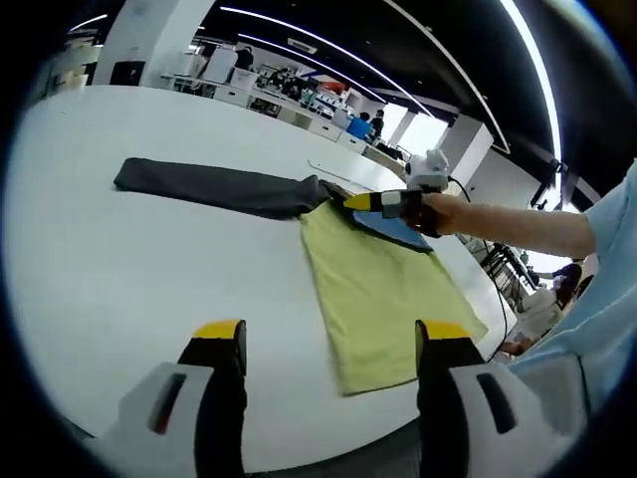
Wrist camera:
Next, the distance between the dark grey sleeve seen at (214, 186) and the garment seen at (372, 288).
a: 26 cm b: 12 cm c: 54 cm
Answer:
a: 26 cm
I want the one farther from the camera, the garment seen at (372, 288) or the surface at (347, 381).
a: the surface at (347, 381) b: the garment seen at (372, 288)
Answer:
b: the garment seen at (372, 288)
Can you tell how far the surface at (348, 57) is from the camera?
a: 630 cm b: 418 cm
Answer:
b: 418 cm
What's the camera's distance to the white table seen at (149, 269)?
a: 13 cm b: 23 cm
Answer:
a: 13 cm
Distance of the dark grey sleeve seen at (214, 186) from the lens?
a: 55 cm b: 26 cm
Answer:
b: 26 cm
